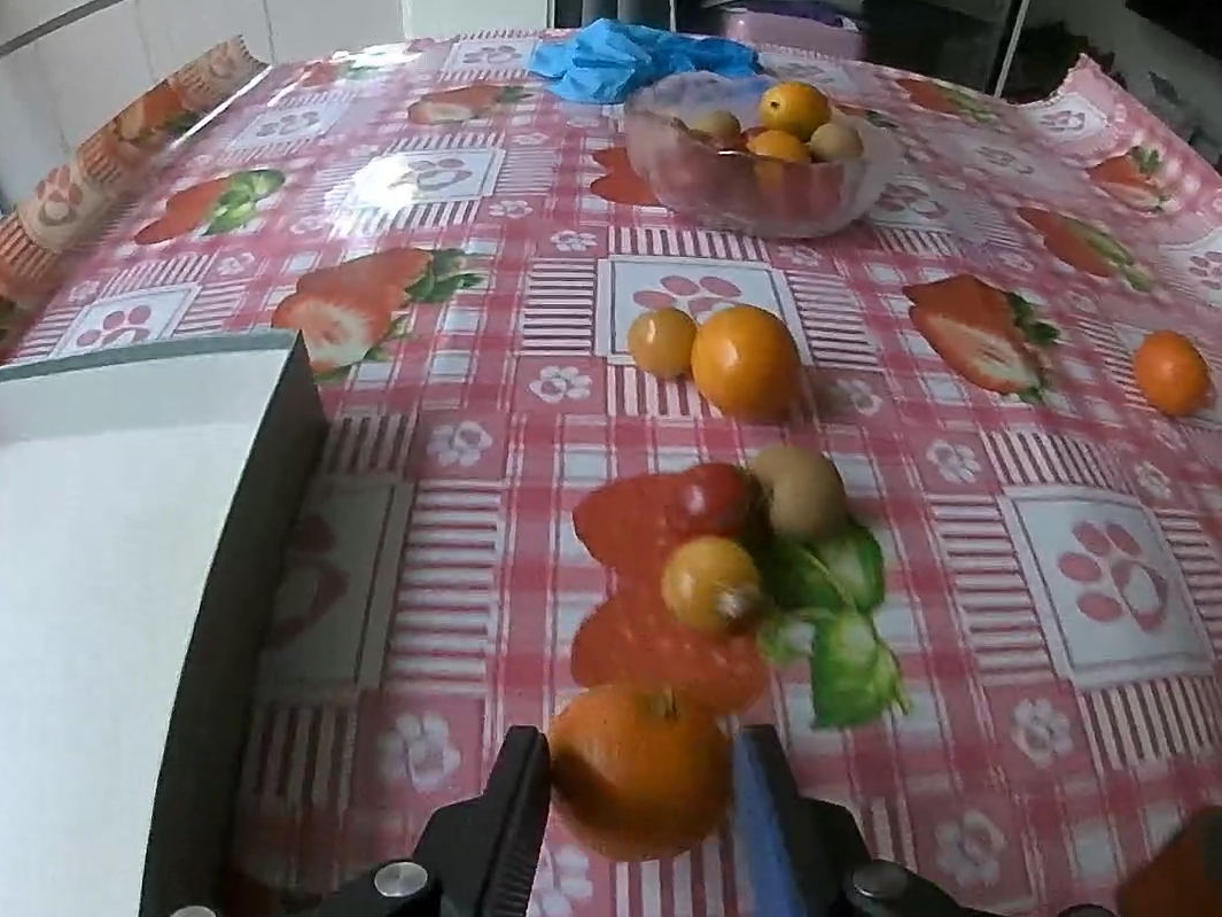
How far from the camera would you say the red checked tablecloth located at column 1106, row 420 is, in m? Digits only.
0.238
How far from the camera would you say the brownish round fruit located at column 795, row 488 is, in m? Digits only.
0.174
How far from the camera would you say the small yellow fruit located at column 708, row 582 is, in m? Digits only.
0.159
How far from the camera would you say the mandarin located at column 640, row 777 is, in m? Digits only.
0.118
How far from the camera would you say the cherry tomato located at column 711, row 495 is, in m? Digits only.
0.171
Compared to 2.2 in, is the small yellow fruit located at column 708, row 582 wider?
No
